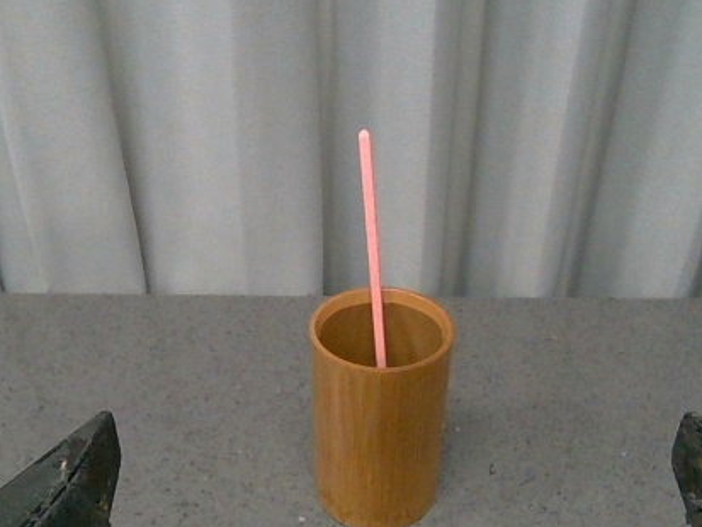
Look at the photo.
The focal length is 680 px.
(1) How far does the arm still need to advance before the fingertips are even with the holder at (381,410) (cm)? Roughly is fine.
Solution: ~20 cm
(2) whats the distance to the chopstick from the gripper fingers
Report lengths in cm. Roughly is fine.
Solution: ~31 cm
(3) Relative to the hand, does the holder fall on the left or right?
Solution: right
